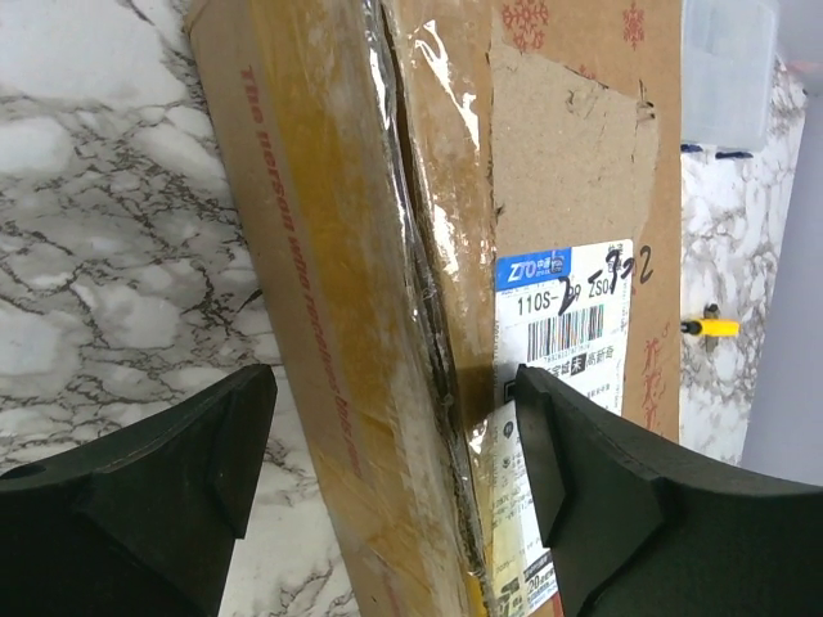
> Lateral shift needed to align the end effector with the box near (453, 170)? Use cm.
right 1.6
> How far ahead of the fingertips is the box near (453, 170), measured along the gripper's pointing direction? Use cm.
2.4
